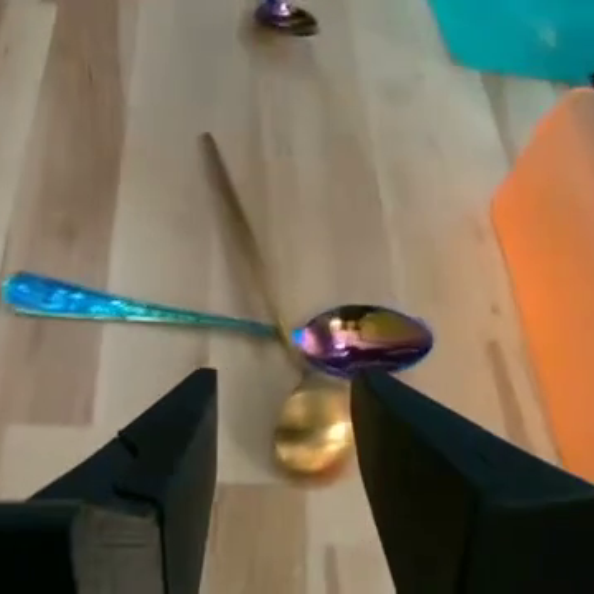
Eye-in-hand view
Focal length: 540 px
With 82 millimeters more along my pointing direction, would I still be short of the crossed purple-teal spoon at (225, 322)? Yes
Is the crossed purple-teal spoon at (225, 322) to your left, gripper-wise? Yes
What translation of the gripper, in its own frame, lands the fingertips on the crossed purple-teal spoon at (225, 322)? 16 millimeters left, 35 millimeters down and 116 millimeters forward
